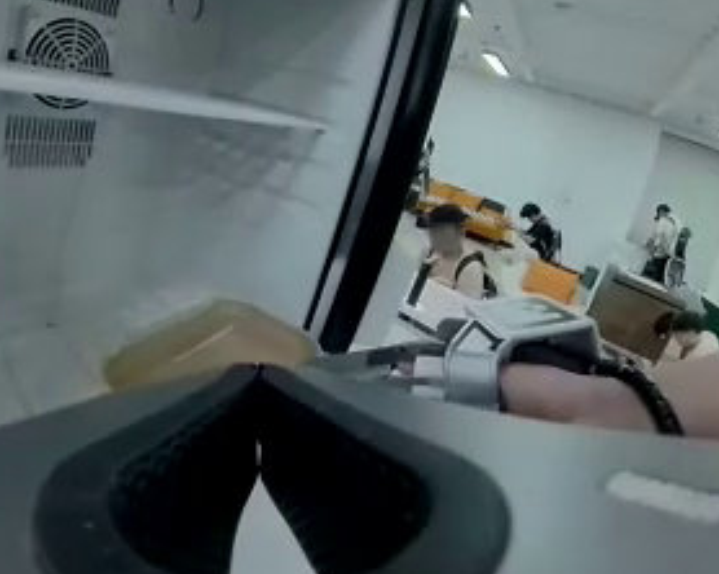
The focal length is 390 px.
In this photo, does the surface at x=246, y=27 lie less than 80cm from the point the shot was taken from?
yes
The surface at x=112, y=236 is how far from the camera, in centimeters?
36.6cm
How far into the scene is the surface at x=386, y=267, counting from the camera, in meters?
0.437m
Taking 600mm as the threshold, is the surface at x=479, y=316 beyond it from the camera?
no
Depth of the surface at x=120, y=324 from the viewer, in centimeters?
37.5cm
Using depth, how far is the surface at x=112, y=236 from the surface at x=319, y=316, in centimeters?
24.2cm
